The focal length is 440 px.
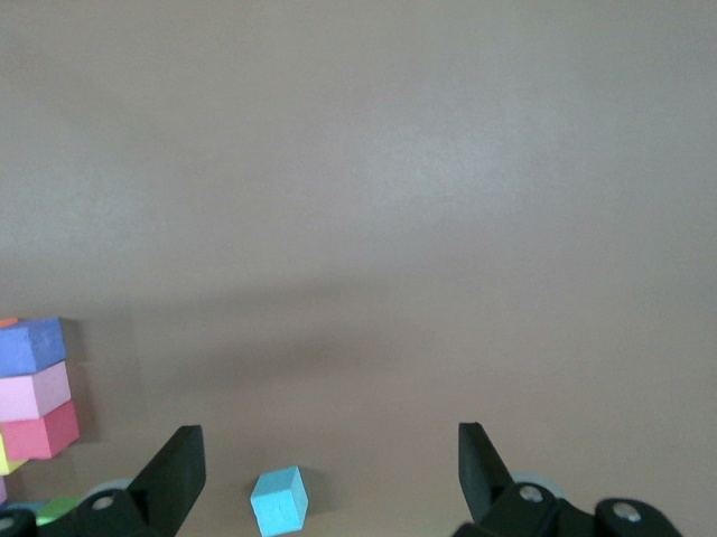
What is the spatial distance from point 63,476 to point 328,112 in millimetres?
676

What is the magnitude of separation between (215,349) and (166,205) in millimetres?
215

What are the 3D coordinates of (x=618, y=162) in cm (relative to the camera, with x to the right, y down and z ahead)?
(34.4, -14.4, 57.3)

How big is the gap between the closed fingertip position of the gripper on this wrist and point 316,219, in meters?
0.45

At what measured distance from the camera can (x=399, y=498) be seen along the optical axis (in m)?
0.64

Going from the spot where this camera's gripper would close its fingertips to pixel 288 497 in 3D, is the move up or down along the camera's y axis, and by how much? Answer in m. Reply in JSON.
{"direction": "down", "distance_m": 0.250}

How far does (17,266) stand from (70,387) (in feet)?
0.63

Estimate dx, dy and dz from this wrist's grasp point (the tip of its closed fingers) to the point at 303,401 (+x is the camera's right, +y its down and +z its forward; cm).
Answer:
(-7.4, 13.1, 46.5)

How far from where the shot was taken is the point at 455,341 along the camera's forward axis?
24.05 inches

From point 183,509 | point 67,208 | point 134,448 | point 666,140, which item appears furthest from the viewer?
point 134,448

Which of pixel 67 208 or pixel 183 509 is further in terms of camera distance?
pixel 67 208

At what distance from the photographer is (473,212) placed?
0.59m

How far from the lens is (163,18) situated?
0.57 meters

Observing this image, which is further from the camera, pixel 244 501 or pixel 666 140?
pixel 244 501

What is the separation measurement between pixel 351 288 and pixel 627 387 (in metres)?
0.42

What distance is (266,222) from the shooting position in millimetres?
598

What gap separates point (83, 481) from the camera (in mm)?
659

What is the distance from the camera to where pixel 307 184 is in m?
0.59

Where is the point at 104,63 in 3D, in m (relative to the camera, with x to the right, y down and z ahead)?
(-0.346, -0.280, 0.580)

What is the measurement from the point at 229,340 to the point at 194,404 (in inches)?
4.43

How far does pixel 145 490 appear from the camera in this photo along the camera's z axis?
0.11 meters

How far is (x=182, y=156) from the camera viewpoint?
23.28 inches

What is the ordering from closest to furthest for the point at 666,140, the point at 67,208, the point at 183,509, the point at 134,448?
1. the point at 183,509
2. the point at 666,140
3. the point at 67,208
4. the point at 134,448

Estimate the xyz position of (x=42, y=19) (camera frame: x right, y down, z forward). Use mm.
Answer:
(-426, -335, 576)

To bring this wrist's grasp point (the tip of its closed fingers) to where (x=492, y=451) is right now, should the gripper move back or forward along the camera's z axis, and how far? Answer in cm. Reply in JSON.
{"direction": "back", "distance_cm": 3.7}

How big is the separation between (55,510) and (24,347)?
0.27 meters
